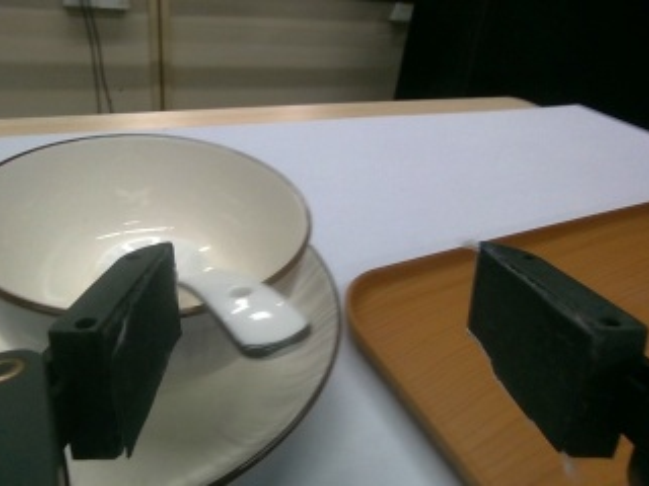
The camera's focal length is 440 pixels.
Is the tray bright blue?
No, the tray is brown.
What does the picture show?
A robot gripper's dark fingers are over a table with some crockery and a brown tray on a white surface.
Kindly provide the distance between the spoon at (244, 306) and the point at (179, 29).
Just about 143.2 cm.
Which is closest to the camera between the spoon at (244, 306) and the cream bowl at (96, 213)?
The spoon is in front.
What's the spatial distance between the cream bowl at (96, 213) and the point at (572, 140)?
Close to 52.8 cm.
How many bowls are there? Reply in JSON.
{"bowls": 1}
